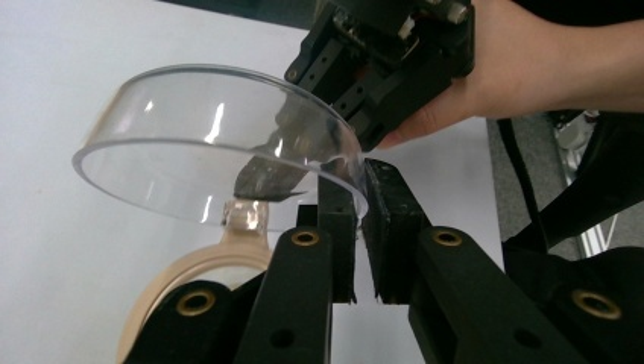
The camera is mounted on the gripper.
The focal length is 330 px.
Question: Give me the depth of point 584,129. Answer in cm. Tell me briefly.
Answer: Roughly 120.3 cm.

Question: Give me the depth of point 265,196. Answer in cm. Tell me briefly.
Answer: Roughly 16.2 cm.

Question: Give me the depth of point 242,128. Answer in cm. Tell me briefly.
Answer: Roughly 7.7 cm.

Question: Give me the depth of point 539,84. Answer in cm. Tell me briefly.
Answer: Roughly 16.4 cm.

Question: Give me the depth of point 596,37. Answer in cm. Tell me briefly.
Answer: Roughly 16.4 cm.

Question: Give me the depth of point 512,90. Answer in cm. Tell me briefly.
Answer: Roughly 16.2 cm.

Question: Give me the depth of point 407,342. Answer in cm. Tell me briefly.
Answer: Around 22.3 cm.

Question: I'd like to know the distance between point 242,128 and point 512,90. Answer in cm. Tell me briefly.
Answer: Somewhere around 14.5 cm.

